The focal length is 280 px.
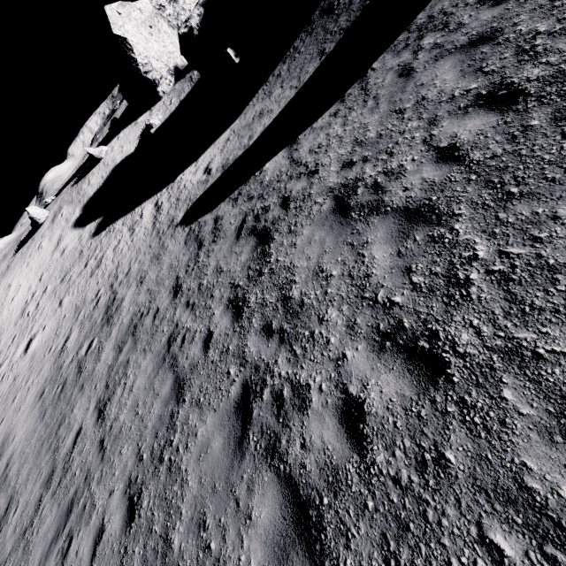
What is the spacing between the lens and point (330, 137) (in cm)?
792

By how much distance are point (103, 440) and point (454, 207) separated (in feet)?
30.4

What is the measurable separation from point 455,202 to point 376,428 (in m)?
3.08

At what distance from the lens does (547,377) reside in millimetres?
2299

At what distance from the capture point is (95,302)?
15.0m

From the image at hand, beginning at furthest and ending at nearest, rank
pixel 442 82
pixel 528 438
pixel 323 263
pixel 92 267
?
pixel 92 267 → pixel 442 82 → pixel 323 263 → pixel 528 438

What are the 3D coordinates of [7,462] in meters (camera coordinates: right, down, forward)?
(-10.48, 6.81, 10.77)

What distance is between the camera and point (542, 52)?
13.5 ft

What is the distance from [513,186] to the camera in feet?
11.1

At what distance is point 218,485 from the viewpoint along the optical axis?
13.3 feet

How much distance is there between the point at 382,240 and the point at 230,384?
359 centimetres

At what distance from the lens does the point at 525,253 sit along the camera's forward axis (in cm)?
290

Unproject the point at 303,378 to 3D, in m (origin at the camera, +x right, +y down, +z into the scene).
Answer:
(0.30, 1.36, 4.05)

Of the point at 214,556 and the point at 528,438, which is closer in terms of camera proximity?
the point at 528,438

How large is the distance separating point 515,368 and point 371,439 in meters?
1.51

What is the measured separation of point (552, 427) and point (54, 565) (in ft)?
29.8

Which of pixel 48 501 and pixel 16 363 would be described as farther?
pixel 16 363

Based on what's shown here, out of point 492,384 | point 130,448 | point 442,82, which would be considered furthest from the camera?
point 130,448

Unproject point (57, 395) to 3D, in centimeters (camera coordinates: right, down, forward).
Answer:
(-899, 450, 1130)

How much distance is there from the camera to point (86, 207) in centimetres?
2672

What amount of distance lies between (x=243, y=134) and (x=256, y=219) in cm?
900

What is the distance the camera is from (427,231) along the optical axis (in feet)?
12.8

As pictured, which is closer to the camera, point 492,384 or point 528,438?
point 528,438
